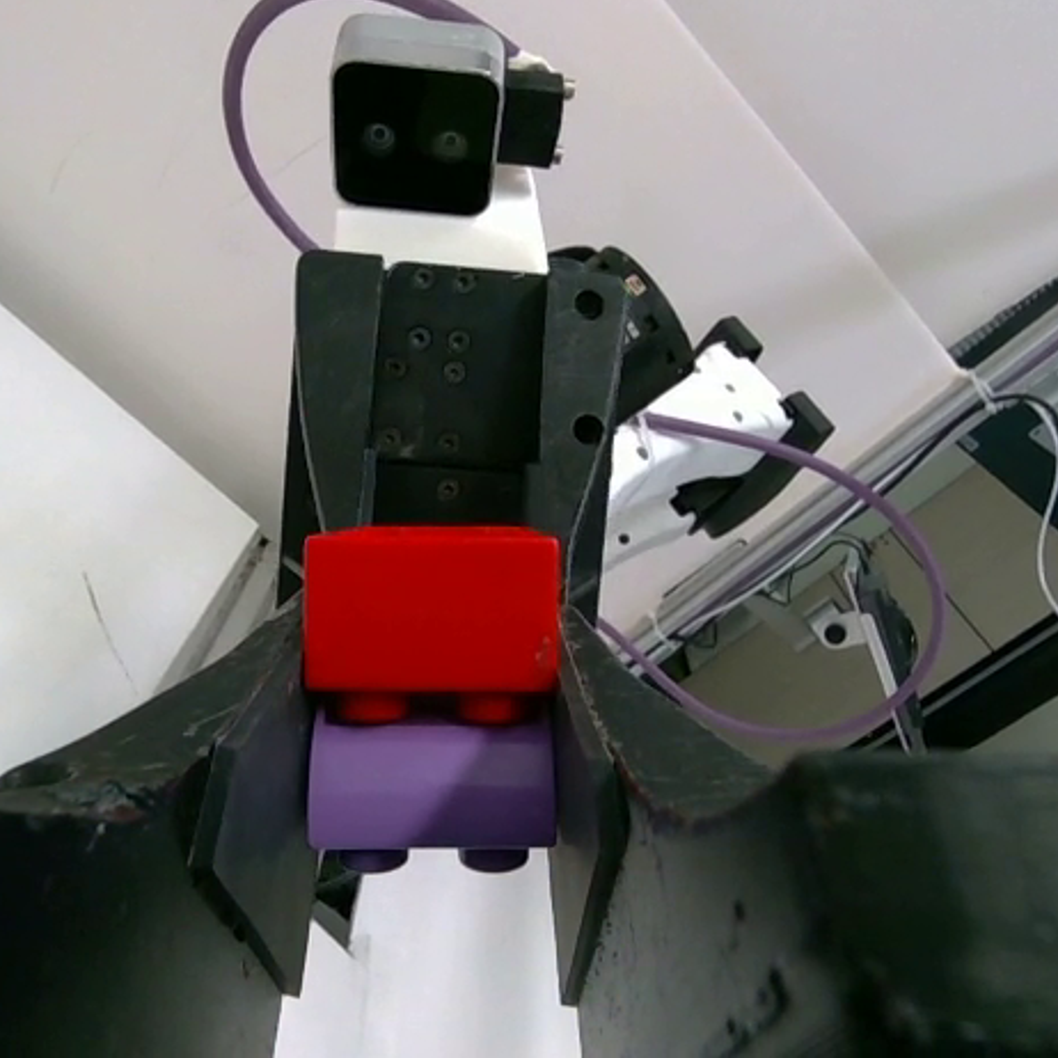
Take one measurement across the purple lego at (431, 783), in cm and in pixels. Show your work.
Actual size ≈ 1.5 cm
Endpoints: (430, 847), (433, 719)
Size in the image = sqrt((433 - 430)^2 + (847 - 719)^2) = 128 px
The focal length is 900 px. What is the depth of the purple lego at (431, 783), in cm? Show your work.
Depth = focal length * actual size / size in the image = 900 * 1.5 / 128 = 10.5 cm
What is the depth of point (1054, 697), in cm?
312.9
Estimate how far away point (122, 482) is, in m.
0.723
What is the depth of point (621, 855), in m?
0.062
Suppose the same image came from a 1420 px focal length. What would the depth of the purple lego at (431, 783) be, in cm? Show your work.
Depth = focal length * actual size / size in the image = 1420 * 1.5 / 128 = 16.6 cm
